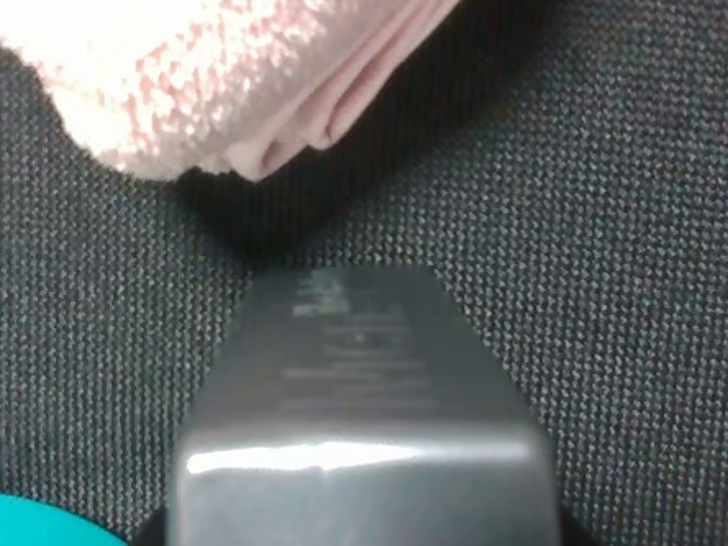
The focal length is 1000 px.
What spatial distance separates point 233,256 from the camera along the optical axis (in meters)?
0.185

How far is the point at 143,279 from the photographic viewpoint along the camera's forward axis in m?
0.186

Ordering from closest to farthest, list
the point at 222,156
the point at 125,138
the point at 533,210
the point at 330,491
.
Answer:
the point at 330,491 → the point at 125,138 → the point at 222,156 → the point at 533,210

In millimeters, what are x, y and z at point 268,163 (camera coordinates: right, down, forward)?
(-16, -18, 166)

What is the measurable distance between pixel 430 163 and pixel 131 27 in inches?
3.07

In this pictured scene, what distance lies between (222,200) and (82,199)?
0.026 meters

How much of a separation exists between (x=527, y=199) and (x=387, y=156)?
0.086 feet

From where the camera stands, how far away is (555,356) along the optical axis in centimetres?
18.5

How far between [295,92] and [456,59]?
0.052m

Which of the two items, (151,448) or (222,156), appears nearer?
(222,156)

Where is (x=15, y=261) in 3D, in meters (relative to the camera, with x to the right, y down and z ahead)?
(-0.065, -0.002, 0.186)

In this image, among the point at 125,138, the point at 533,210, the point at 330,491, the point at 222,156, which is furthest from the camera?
the point at 533,210

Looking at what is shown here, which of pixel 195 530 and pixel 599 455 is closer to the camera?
pixel 195 530

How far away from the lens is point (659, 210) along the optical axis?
0.182 meters

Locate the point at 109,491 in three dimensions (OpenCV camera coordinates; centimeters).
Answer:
(-4.9, 4.2, 19.0)

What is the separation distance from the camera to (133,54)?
0.380 ft

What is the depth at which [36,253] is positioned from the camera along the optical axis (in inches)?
7.33

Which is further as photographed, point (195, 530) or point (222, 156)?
point (222, 156)

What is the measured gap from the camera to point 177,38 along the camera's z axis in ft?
0.381

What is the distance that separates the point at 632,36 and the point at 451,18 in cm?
3.1

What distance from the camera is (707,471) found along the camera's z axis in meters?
0.186

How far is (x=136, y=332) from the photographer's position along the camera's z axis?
0.613 feet
